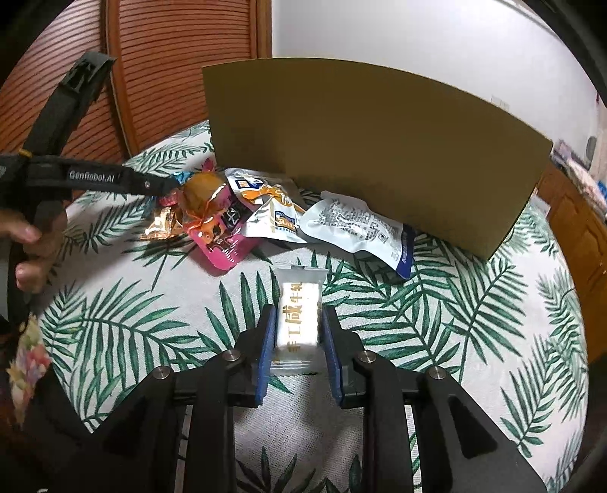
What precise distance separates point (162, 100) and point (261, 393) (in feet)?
2.936

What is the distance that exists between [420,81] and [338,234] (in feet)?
0.393

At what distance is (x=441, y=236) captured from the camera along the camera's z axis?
173mm

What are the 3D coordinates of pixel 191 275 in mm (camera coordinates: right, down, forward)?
(-73, 17, 149)

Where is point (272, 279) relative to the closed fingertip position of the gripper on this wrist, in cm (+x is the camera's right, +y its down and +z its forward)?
(-1.7, -1.8, 1.9)

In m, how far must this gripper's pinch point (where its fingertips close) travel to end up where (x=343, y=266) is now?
0.049

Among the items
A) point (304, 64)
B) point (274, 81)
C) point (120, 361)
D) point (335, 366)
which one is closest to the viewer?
point (335, 366)

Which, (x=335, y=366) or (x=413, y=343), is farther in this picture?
(x=413, y=343)

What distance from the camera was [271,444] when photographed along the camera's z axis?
0.268 feet

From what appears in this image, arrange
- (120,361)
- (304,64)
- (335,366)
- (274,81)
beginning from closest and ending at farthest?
(335,366) < (120,361) < (304,64) < (274,81)

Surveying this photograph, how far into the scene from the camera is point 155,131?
0.624 m

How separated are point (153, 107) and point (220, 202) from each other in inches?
29.27

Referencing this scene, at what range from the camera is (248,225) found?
153mm

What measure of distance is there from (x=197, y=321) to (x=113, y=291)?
8.1 centimetres

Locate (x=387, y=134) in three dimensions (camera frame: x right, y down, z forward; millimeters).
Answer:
(64, -82, 141)

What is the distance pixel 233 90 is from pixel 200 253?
0.491 feet

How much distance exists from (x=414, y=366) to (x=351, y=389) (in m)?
0.069

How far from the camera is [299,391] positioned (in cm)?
10.1

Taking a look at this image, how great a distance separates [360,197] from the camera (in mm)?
193

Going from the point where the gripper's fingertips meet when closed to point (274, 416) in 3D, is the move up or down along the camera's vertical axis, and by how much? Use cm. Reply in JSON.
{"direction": "down", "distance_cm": 4.3}

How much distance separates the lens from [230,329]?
0.125 meters

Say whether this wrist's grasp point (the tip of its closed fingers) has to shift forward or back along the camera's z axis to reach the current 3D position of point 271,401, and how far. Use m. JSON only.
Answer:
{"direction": "back", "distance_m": 0.031}

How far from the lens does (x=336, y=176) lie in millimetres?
191

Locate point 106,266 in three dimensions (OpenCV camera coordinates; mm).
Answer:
(-163, 13, 151)

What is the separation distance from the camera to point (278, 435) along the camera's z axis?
8.5 centimetres

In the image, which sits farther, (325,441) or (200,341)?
(200,341)

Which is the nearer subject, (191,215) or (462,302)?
(462,302)
